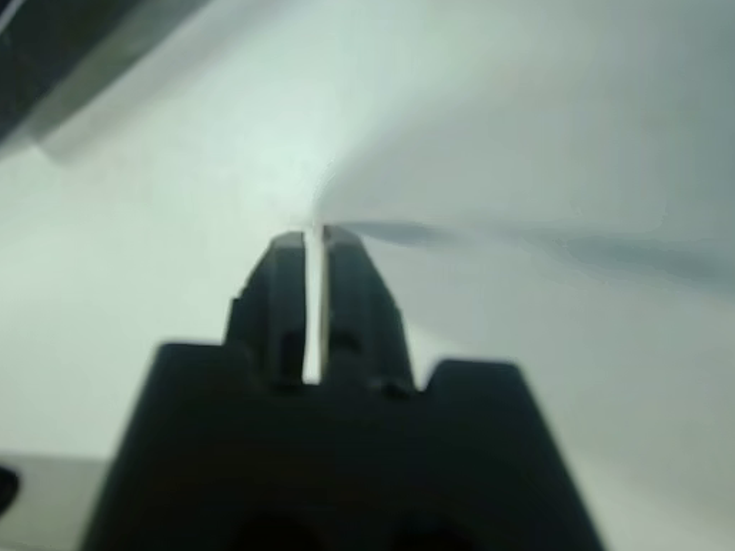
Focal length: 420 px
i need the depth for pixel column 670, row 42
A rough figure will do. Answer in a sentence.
Looking through the camera, pixel column 670, row 42 is about 0.08 m away.

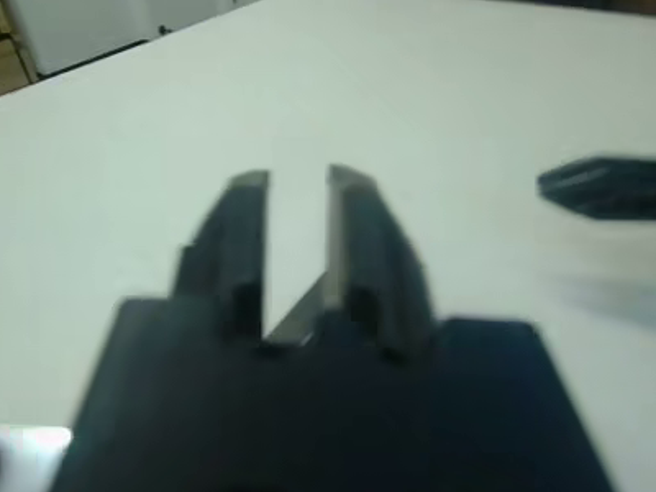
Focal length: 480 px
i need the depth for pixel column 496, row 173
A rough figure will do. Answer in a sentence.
Looking through the camera, pixel column 496, row 173 is about 0.39 m away.

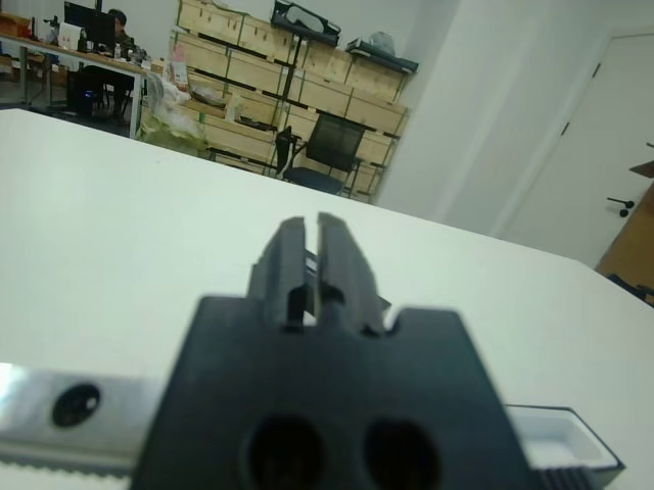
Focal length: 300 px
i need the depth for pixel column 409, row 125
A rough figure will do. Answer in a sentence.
Looking through the camera, pixel column 409, row 125 is about 2.68 m away.

